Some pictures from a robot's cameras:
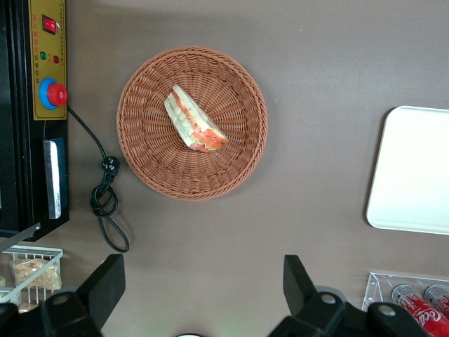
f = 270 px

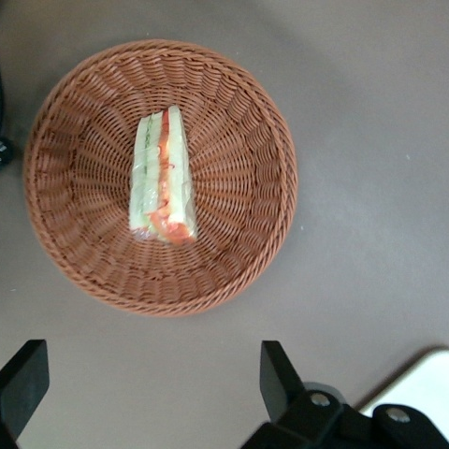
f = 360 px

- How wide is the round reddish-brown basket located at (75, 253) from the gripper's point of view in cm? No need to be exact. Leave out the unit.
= 29
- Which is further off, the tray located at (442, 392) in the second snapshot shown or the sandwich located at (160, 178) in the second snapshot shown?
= tray
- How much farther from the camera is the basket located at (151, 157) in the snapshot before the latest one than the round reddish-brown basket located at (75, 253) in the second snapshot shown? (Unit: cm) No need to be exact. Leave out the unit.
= 15
